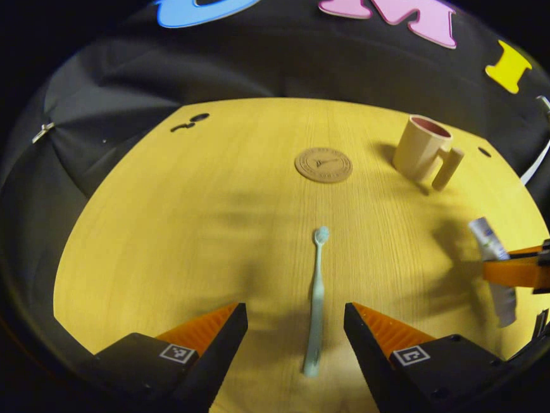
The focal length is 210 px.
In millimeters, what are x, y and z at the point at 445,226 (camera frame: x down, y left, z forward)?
(29, -245, 217)

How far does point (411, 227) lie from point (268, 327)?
0.714 ft

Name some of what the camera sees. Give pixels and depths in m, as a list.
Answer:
- toothbrush (316, 302): 0.165 m
- bench (197, 226): 0.235 m

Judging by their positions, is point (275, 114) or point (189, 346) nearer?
point (189, 346)

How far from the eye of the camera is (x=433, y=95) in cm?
34.5

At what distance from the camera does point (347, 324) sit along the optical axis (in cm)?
11.7

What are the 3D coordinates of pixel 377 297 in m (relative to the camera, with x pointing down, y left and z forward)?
(0.103, -0.100, 0.164)

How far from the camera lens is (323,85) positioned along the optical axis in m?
0.447

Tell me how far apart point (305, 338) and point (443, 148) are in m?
0.326

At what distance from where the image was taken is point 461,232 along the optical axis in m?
0.206

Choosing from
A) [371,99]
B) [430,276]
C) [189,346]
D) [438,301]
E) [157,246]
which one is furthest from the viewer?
[371,99]

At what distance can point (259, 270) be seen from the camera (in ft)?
0.641

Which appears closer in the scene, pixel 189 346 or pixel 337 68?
pixel 189 346

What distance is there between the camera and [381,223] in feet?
0.739

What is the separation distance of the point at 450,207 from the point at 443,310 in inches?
7.73

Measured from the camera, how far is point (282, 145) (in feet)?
1.118

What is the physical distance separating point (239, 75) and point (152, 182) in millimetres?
393

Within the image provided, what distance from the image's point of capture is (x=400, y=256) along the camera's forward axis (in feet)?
0.632
